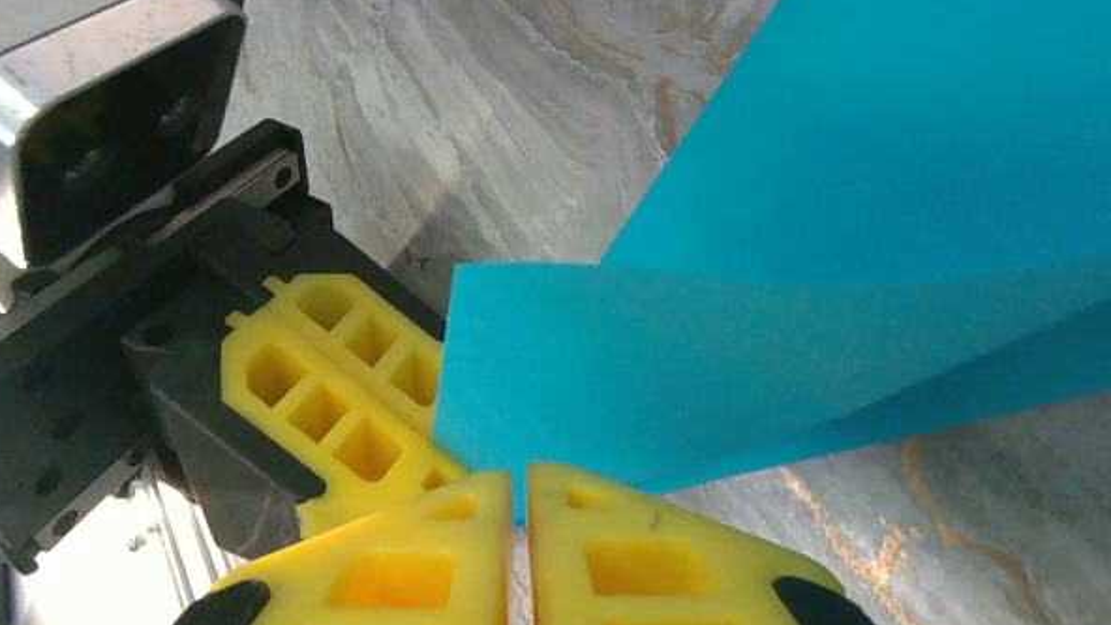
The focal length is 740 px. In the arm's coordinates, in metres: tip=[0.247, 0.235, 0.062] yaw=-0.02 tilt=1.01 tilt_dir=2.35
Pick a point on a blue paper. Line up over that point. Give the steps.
Blue paper: at (862, 259)
Going straight down, the gripper lands at: (710, 466)
Offset right in the picture ≈ 0.027 m
Offset up in the picture ≈ 0.032 m
Picture right, in the arm's axes = (cos(yaw), sin(yaw)) = (cos(-0.02), sin(-0.02)) = (1.000, -0.020)
Picture up, in the arm's axes = (-sin(yaw), cos(yaw)) = (0.020, 1.000)
Move = offset right · picture right + offset up · picture up = 0.027 · (1.000, -0.020) + 0.032 · (0.020, 1.000) = (0.028, 0.031) m
New position = tip + move = (0.247, 0.235) + (0.028, 0.031) = (0.275, 0.266) m
Distance to move = √(0.028² + 0.031²) = 0.042 m
Lined up already (within 0.02 m)? 0.042 ≥ 0.02, so no
